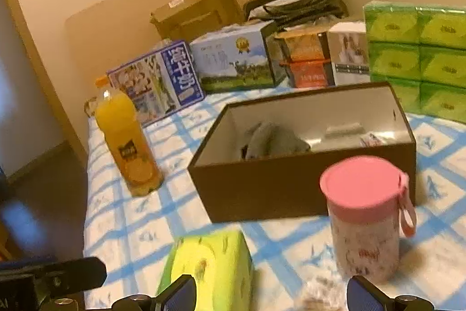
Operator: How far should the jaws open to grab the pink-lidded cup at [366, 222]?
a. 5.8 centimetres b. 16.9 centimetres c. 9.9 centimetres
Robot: c.
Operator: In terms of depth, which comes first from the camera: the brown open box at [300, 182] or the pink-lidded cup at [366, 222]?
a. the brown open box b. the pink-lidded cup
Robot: b.
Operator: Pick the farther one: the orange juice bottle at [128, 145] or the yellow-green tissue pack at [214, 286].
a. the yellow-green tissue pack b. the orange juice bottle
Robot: b.
